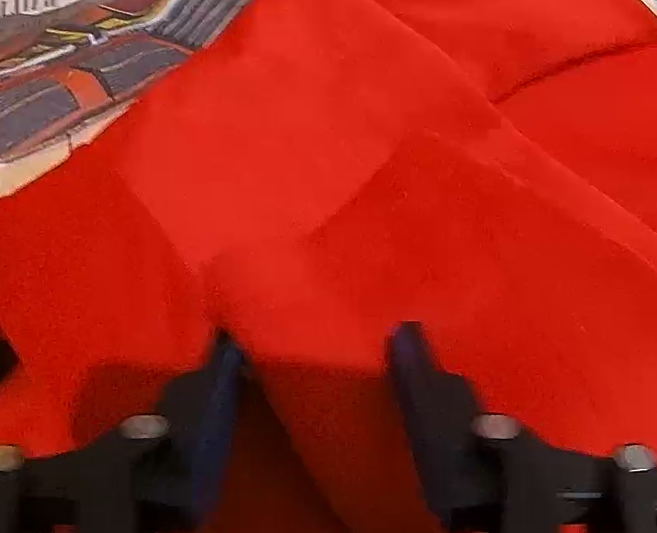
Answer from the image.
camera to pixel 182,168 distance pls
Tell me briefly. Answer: Roughly 147 millimeters.
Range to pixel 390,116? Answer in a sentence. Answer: Its depth is about 163 millimeters.
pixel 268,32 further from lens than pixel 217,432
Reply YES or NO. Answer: YES
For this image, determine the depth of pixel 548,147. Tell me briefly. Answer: About 158 millimeters.
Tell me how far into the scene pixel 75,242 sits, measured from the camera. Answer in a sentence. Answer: The depth is 127 millimeters.
